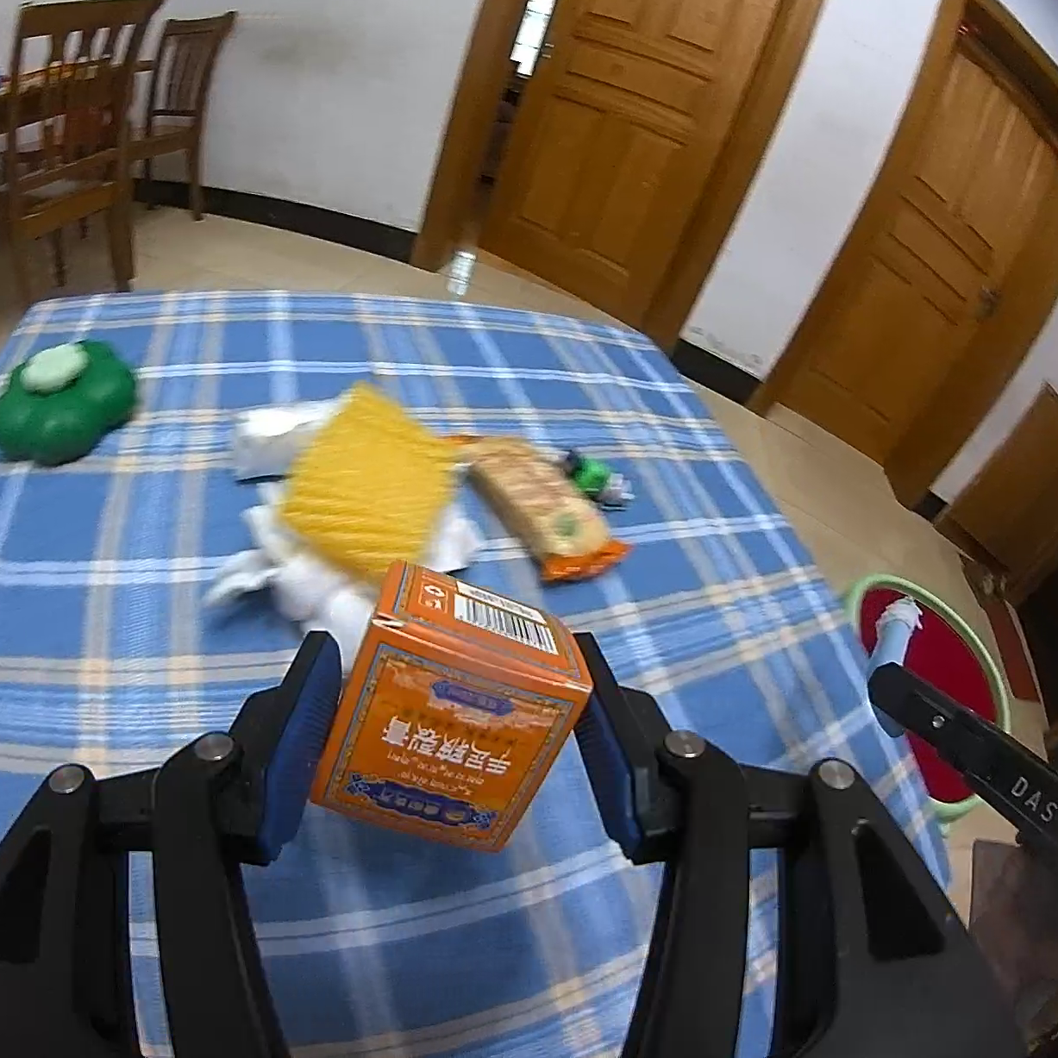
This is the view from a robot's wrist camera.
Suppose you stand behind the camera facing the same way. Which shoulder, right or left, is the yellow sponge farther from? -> Right.
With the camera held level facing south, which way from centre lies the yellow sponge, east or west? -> East.
